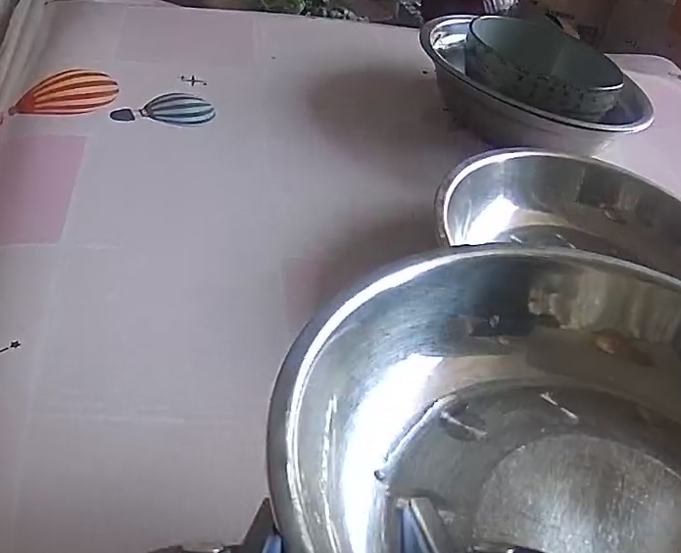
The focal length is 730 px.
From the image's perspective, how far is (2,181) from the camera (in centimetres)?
36.5

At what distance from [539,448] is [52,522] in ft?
0.530

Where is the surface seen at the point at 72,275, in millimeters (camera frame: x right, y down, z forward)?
(-121, -2, 316)

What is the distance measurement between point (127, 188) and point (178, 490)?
0.601 ft

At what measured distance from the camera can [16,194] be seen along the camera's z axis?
1.164 feet

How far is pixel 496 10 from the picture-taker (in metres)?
0.701

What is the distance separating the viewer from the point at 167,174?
0.387 metres

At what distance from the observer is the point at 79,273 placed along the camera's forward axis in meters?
0.319

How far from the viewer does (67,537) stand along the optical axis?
224 mm

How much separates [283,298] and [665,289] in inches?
6.82

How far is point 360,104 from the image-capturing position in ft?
1.598

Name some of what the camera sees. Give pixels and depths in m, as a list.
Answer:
- tabletop (146, 226): 0.351 m
- steel bowl (587, 461): 0.192 m

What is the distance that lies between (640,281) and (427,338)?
0.072m

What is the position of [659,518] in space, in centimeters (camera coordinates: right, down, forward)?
(8.9, 6.6, 18.2)

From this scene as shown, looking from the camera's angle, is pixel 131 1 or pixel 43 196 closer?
pixel 43 196

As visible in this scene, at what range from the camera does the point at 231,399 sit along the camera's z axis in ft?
0.925

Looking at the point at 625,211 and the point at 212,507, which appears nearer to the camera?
the point at 212,507

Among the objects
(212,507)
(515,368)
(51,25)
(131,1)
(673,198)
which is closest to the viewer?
(515,368)
